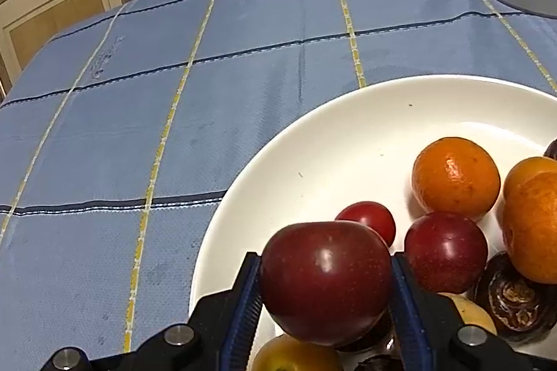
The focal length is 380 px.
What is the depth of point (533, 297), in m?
0.141
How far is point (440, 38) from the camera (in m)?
0.319
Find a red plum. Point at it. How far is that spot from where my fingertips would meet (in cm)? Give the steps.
Where the fingertips would meet: pixel (323, 268), depth ≈ 13.1 cm
Red plum: pixel (327, 286), depth ≈ 9.7 cm
Forward = object depth - fingertip depth = 9.7 - 13.1 = -3.4 cm
Right of the fingertips ≈ 0.1 cm
Down from the fingertips ≈ -0.4 cm
Straight-line distance = √(forward² + right² + down²) = √((-3.4)² + 0.1² + (-0.4)²) = 3.4 cm
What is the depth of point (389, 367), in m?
0.131
